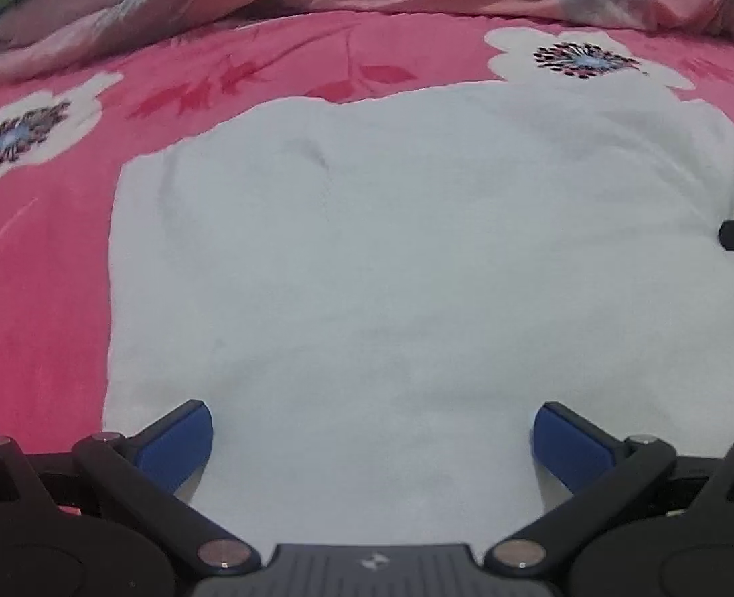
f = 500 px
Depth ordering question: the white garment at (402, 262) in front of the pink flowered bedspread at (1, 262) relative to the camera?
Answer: yes
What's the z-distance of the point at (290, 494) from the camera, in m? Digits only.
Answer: 0.131
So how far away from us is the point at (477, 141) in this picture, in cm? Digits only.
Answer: 25.6
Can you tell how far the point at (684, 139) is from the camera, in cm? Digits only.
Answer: 26.1
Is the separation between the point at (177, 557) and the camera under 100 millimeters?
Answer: yes
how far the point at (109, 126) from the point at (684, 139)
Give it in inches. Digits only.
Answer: 16.9
